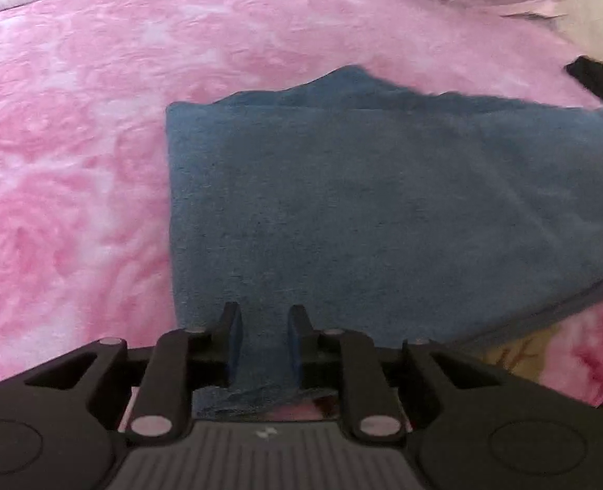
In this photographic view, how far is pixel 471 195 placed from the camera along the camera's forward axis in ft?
0.793

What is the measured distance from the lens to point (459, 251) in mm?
209

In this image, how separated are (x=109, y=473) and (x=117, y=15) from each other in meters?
0.586

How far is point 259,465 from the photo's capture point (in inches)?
2.14

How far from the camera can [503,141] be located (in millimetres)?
285

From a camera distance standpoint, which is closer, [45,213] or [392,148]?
[45,213]

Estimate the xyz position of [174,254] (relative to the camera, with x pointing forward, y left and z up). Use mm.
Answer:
(185, 62, -5)

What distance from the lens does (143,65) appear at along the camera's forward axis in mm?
355

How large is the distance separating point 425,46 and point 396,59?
0.341 feet

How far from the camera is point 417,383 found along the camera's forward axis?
85 millimetres

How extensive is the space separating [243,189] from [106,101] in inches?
7.37

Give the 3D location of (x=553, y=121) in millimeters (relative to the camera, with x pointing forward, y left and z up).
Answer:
(296, -234, 108)

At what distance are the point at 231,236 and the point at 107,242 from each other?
0.235 ft

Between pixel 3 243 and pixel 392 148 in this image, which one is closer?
pixel 3 243

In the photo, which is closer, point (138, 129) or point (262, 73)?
point (138, 129)

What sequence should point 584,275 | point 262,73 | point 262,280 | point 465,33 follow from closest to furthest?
point 262,280, point 584,275, point 262,73, point 465,33

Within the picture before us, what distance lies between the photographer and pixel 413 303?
184 millimetres

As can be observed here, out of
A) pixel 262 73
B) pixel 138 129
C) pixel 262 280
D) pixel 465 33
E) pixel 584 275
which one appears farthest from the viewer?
pixel 465 33

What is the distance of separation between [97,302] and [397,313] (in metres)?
0.145

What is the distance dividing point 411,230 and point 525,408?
0.516 feet

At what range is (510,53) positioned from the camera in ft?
1.899

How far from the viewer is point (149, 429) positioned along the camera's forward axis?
6.0cm

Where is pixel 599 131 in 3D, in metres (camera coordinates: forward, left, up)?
(0.295, -0.297, 0.105)
